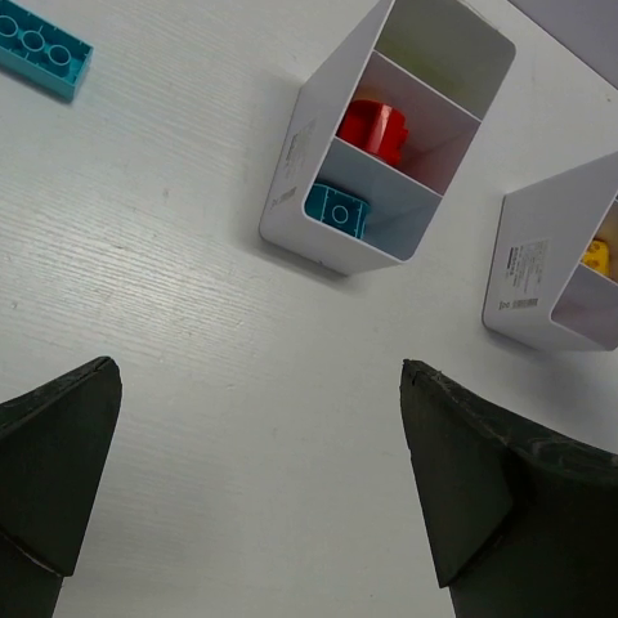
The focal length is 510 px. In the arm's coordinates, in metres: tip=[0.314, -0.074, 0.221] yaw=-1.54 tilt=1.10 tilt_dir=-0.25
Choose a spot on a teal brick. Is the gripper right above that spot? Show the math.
Teal brick: pixel (30, 46)
Where the gripper would land: (123, 379)
Offset right in the image ≈ -0.071 m
Offset up in the image ≈ 0.209 m
Image right, in the arm's axes = (cos(yaw), sin(yaw)) = (cos(-1.54), sin(-1.54)) = (0.031, -1.000)
Image up, in the arm's axes = (-sin(yaw), cos(yaw)) = (1.000, 0.031)
Move = offset right · image right + offset up · image up = -0.071 · (0.031, -1.000) + 0.209 · (1.000, 0.031) = (0.207, 0.077) m
New position = tip + move = (0.314, -0.074) + (0.207, 0.077) = (0.521, 0.003) m
Length of the move = √(0.207² + 0.077²) = 0.221 m
Lined up (within 0.02 m)? 0.221 ≥ 0.02, so no
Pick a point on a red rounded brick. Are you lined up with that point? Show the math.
Red rounded brick: pixel (374, 126)
Where the gripper would land: (123, 379)
Offset right in the image ≈ 0.131 m
Offset up in the image ≈ 0.160 m
Image right, in the arm's axes = (cos(yaw), sin(yaw)) = (cos(-1.54), sin(-1.54)) = (0.031, -1.000)
Image up, in the arm's axes = (-sin(yaw), cos(yaw)) = (1.000, 0.031)
Move = offset right · image right + offset up · image up = 0.131 · (0.031, -1.000) + 0.160 · (1.000, 0.031) = (0.164, -0.126) m
New position = tip + move = (0.314, -0.074) + (0.164, -0.126) = (0.478, -0.200) m
Length of the move = √(0.164² + (-0.126)²) = 0.207 m
Lined up (within 0.02 m)? 0.207 ≥ 0.02, so no
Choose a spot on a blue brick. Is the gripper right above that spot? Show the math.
Blue brick: pixel (336, 210)
Where the gripper would land: (123, 379)
Offset right in the image ≈ 0.139 m
Offset up in the image ≈ 0.124 m
Image right, in the arm's axes = (cos(yaw), sin(yaw)) = (cos(-1.54), sin(-1.54)) = (0.031, -1.000)
Image up, in the arm's axes = (-sin(yaw), cos(yaw)) = (1.000, 0.031)
Move = offset right · image right + offset up · image up = 0.139 · (0.031, -1.000) + 0.124 · (1.000, 0.031) = (0.128, -0.135) m
New position = tip + move = (0.314, -0.074) + (0.128, -0.135) = (0.442, -0.209) m
Length of the move = √(0.128² + (-0.135)²) = 0.186 m
Lined up (within 0.02 m)? 0.186 ≥ 0.02, so no
